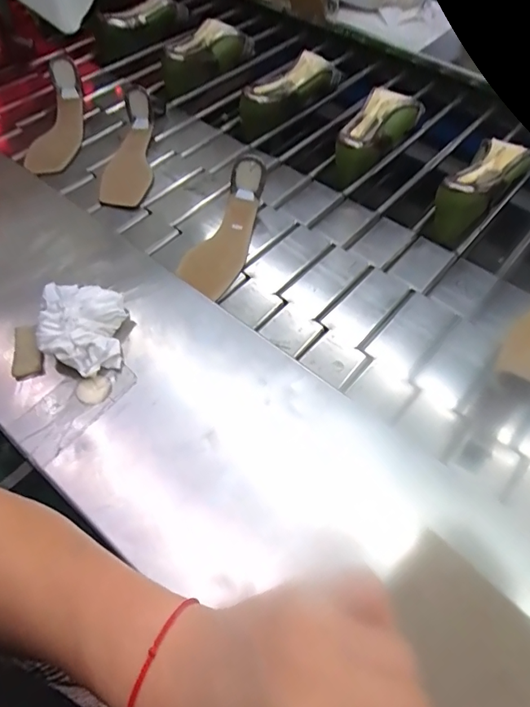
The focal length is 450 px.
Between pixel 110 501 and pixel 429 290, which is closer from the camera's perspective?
pixel 110 501

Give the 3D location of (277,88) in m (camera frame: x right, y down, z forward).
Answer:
(0.022, -0.470, 0.791)

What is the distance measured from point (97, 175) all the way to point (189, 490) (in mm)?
561

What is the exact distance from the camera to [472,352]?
523mm

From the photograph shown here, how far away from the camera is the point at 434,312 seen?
0.57 metres

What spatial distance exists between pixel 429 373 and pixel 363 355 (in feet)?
0.25

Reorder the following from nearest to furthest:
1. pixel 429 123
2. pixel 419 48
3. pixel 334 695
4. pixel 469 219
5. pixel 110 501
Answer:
1. pixel 334 695
2. pixel 110 501
3. pixel 469 219
4. pixel 429 123
5. pixel 419 48

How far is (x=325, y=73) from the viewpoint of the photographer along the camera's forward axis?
2.692 feet

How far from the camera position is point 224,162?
30.50 inches

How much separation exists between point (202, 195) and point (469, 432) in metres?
0.51

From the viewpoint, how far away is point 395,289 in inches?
23.35

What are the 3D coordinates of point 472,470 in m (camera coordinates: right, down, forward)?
(0.216, 0.122, 0.465)

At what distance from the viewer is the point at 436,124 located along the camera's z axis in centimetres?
83.6

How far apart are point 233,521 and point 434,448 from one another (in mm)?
226

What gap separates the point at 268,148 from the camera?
83.7 cm

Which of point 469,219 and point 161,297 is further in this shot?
point 469,219

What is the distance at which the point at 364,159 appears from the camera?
27.96 inches

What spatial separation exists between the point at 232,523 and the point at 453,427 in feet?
0.84

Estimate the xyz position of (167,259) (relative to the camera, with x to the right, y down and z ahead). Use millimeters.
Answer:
(-142, -137, 647)

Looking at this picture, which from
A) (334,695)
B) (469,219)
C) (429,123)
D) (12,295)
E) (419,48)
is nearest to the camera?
(334,695)

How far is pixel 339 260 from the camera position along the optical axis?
62.5cm

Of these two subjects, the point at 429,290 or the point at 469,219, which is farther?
the point at 469,219

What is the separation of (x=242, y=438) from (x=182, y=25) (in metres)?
1.05
